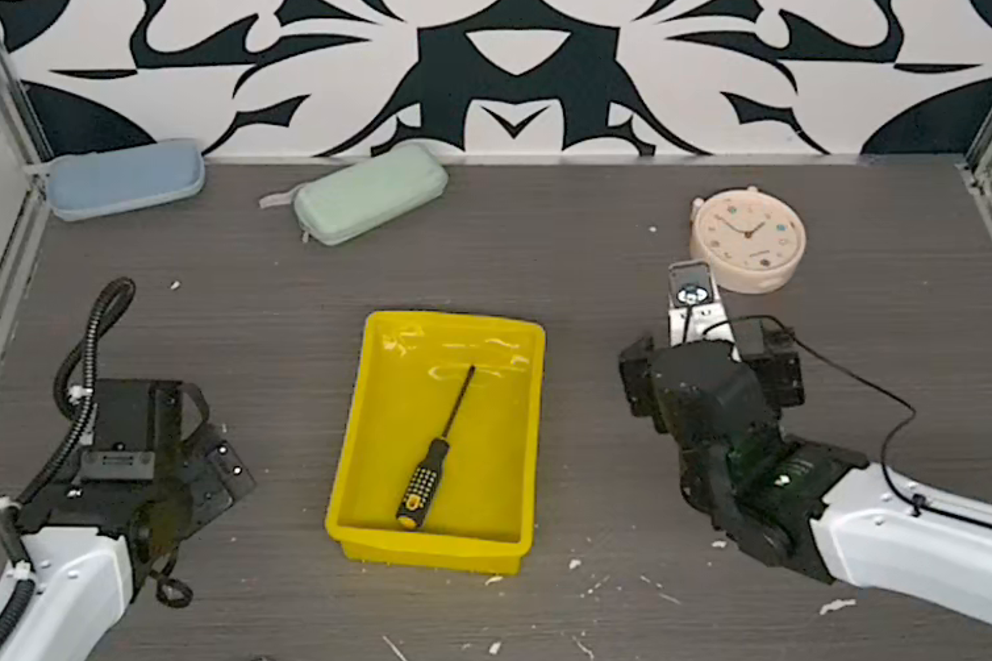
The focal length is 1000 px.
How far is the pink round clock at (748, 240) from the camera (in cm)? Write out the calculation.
Real span ≈ 14.0 cm
Endpoints: (687, 240), (809, 240)
Span in the image = 809 - 687 = 122 px
Distance from the camera = focal length * real span / span in the image = 1000 * 14.0 / 122 = 114.8 cm
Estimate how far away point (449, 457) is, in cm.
97.4
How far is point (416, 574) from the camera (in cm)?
90.6
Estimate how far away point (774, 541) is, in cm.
63.0
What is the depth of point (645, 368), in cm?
79.3
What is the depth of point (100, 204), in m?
1.180
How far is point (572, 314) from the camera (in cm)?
110.1
